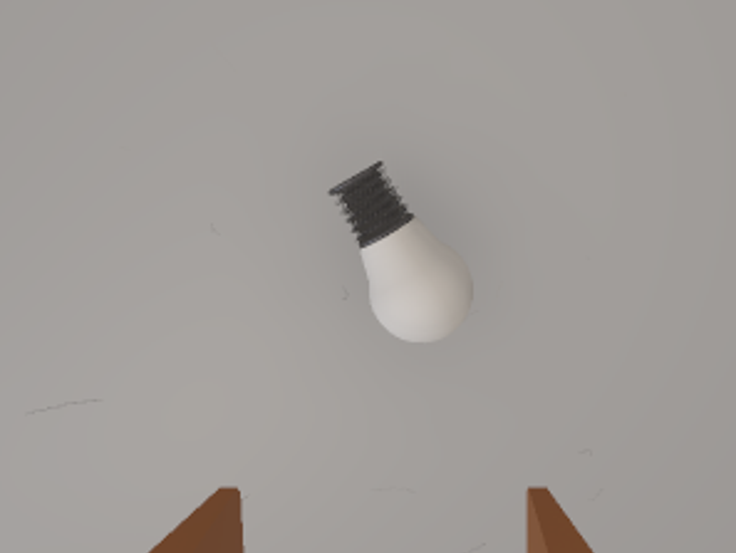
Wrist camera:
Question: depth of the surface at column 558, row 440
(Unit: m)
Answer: Around 0.203 meters.

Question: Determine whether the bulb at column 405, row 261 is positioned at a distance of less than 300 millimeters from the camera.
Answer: Yep.

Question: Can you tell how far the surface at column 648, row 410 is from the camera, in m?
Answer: Around 0.198 meters.

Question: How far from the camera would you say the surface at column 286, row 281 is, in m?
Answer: Around 0.201 meters.

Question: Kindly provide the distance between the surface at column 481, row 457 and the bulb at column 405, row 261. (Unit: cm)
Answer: Around 7.2 centimeters.

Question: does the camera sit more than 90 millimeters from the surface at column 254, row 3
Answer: Yep.

